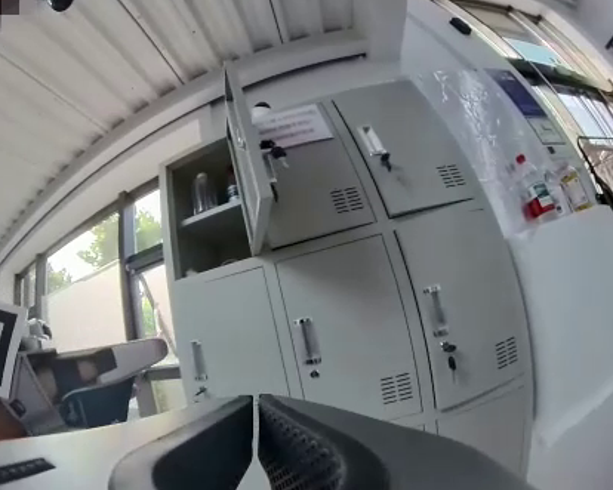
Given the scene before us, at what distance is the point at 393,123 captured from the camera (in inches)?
24.18

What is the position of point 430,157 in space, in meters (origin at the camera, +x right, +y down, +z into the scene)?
(0.328, -0.235, 0.572)

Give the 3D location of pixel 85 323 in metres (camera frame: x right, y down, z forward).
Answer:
(-1.938, 0.631, 1.301)

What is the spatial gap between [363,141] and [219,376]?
0.72 metres

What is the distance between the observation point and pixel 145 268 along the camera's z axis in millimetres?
1403

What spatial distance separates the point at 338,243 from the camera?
0.53 meters

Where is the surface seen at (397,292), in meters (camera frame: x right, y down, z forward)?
(0.204, 0.100, 0.486)

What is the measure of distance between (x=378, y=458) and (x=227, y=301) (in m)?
0.52

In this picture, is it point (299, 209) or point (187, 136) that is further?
point (187, 136)

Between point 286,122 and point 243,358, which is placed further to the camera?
point 286,122

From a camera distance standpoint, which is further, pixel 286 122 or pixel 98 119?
pixel 98 119

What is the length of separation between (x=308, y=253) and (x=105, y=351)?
1.474ft

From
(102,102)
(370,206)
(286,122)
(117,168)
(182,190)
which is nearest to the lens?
(370,206)

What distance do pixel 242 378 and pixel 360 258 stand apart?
1.305 feet

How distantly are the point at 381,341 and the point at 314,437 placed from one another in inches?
17.69

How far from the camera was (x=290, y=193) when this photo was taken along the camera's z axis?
0.57m

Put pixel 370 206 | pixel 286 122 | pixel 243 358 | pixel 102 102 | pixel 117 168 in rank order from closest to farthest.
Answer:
pixel 243 358, pixel 370 206, pixel 286 122, pixel 102 102, pixel 117 168

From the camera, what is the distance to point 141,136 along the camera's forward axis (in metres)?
1.31

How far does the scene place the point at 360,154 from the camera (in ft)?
1.97

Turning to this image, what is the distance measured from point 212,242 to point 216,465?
0.78m

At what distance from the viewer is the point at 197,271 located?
65.4cm

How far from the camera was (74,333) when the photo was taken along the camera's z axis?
4.199ft

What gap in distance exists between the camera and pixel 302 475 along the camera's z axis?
58mm
